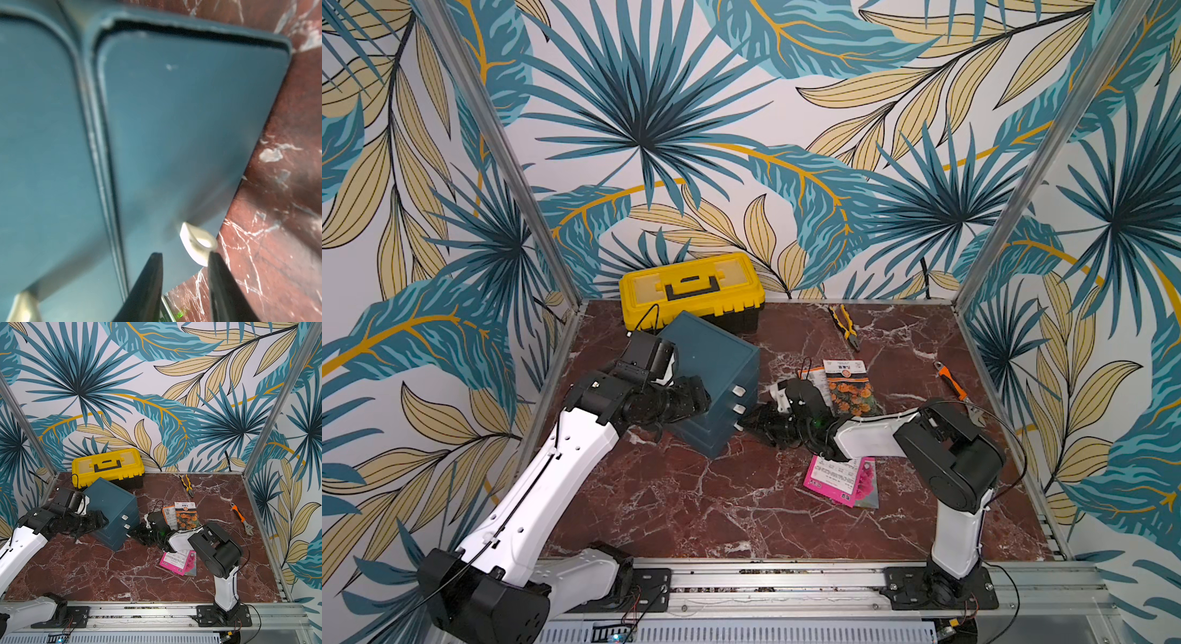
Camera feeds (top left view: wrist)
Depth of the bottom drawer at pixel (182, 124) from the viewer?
About 63 millimetres from the camera.

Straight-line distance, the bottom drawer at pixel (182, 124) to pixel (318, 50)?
Roughly 57 millimetres in a straight line.

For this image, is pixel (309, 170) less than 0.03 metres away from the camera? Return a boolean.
false

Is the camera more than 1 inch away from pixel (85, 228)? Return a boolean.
true

